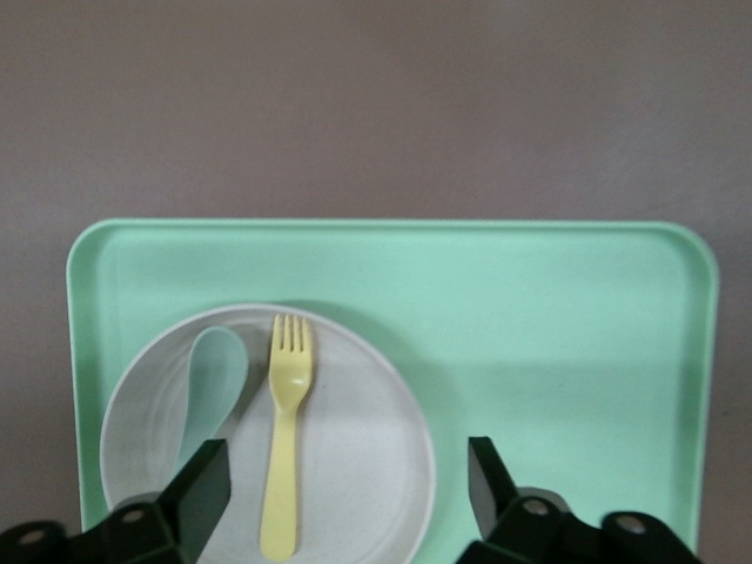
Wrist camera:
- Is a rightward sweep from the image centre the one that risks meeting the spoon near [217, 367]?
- No.
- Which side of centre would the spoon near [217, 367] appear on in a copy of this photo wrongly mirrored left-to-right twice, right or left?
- Left.
